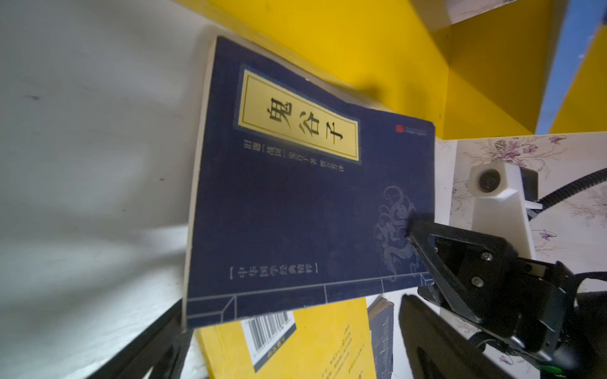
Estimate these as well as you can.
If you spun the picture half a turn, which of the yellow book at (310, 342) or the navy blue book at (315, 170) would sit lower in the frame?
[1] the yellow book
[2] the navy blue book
[2]
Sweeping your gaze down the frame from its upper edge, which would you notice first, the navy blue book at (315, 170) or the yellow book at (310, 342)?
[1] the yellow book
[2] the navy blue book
[2]
